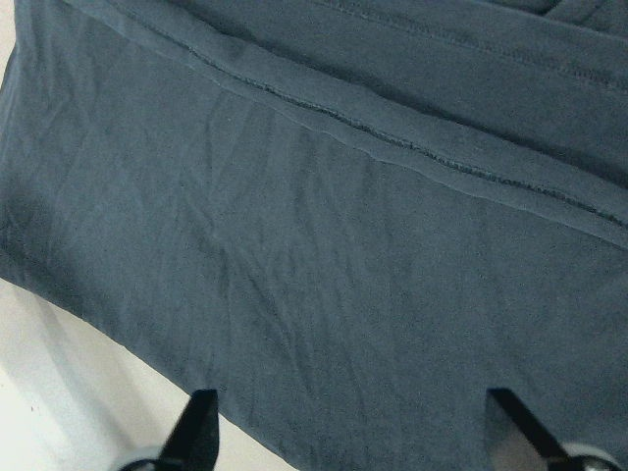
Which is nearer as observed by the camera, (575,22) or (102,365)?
(575,22)

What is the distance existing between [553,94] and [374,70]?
0.10m

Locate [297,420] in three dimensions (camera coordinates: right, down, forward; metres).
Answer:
(-0.012, 0.125, 0.305)

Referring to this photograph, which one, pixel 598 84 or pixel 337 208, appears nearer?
pixel 598 84

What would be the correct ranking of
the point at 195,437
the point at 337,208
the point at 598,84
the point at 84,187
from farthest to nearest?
1. the point at 84,187
2. the point at 337,208
3. the point at 598,84
4. the point at 195,437

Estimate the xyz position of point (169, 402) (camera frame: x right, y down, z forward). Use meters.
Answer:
(-0.116, 0.135, 0.361)

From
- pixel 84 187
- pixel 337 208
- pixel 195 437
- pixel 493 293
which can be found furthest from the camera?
pixel 84 187

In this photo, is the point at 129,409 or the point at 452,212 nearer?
the point at 452,212

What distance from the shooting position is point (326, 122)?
273 millimetres

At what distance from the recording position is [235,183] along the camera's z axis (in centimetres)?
30.3

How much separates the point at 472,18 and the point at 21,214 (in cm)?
39.8

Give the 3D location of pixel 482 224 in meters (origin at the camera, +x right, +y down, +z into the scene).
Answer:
(0.088, -0.005, 0.238)

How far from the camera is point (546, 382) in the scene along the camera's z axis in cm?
23.2

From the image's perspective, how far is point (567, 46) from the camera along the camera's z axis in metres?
0.21

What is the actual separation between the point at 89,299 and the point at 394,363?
270mm

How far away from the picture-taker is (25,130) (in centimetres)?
39.1

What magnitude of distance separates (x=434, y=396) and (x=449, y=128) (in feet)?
0.49

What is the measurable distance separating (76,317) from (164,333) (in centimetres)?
10.8

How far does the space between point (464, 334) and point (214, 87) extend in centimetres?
22.1

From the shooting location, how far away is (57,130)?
14.84 inches

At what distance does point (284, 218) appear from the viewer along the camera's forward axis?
0.29 m

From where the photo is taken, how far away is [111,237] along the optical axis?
1.200 ft

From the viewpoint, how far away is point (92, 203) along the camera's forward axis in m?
0.37
